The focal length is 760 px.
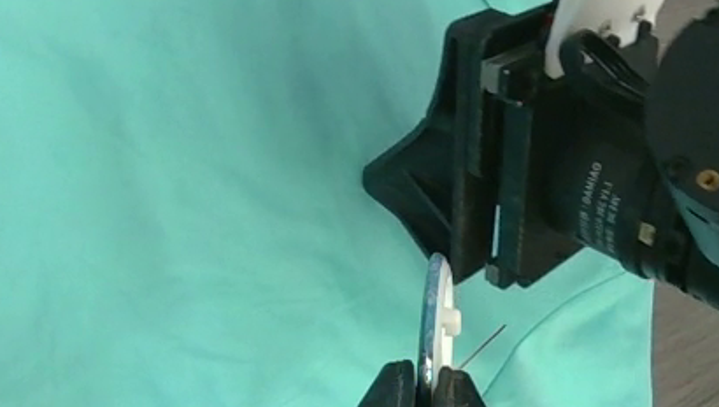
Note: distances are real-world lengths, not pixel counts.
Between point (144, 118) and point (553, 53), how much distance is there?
162 millimetres

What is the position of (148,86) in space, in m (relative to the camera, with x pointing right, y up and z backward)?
(-0.081, 0.044, -0.311)

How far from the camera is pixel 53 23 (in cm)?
29.7

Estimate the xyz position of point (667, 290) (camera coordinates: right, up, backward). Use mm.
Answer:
(191, -53, -449)

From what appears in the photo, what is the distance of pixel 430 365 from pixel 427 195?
176mm

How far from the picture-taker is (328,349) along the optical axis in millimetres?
334

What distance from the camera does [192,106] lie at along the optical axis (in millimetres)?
318

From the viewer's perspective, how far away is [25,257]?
284 mm

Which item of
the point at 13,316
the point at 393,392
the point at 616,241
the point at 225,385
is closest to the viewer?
the point at 393,392

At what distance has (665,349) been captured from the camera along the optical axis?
17.49 inches

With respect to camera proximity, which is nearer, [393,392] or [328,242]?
[393,392]

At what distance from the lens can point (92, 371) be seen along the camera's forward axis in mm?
291

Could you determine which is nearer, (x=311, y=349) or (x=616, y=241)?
(x=616, y=241)

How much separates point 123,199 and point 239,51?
0.08 m

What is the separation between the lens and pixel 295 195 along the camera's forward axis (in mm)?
335

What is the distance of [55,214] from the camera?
291 millimetres

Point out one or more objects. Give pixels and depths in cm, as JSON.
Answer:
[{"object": "small round silvery-white brooch", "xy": [437, 321], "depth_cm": 13.7}, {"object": "plain turquoise-green soft-fabric T-shirt", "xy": [41, 125], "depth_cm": 29.1}]
